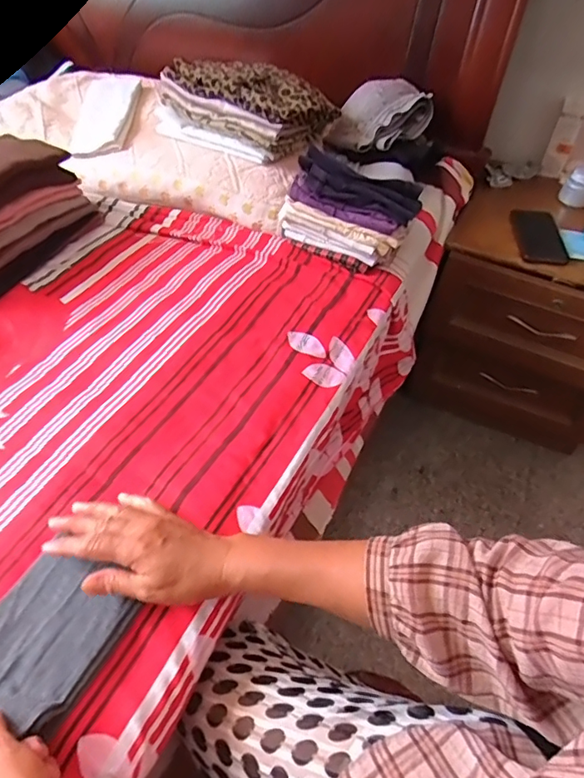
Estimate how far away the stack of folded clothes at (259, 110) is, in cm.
88.8
